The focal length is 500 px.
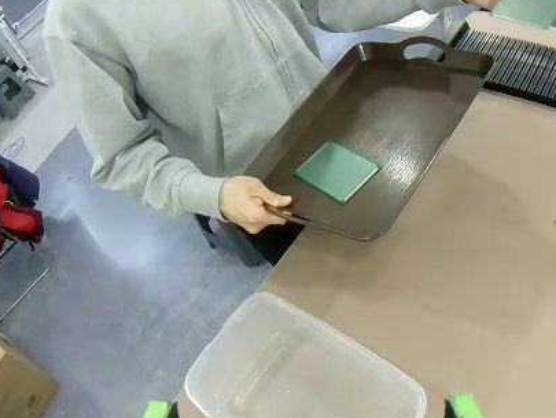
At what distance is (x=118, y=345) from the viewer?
2053 millimetres

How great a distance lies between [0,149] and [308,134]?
12.105 ft

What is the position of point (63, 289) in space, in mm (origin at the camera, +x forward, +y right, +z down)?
(2399, -1123, 397)

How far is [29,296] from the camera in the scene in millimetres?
2476

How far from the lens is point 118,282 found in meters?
2.281

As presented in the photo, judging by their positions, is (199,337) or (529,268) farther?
(199,337)

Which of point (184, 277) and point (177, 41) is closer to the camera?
point (177, 41)

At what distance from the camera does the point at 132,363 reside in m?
1.970

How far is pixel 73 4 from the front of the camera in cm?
65.7

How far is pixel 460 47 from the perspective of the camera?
3.525 ft

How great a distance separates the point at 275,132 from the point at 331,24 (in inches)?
9.65

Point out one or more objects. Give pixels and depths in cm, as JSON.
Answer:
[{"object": "PCB", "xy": [339, 171], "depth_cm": 76.3}, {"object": "tub", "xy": [305, 400], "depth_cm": 73.6}]

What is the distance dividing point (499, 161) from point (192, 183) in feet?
1.851

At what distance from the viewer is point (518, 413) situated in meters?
0.603

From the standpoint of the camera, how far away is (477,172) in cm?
87.8

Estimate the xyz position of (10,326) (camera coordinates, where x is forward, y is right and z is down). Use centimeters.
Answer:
(238.8, -147.8, 60.6)

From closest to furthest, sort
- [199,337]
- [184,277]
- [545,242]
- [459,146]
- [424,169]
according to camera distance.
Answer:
[424,169]
[545,242]
[459,146]
[199,337]
[184,277]

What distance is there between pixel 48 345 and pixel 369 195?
2072 millimetres
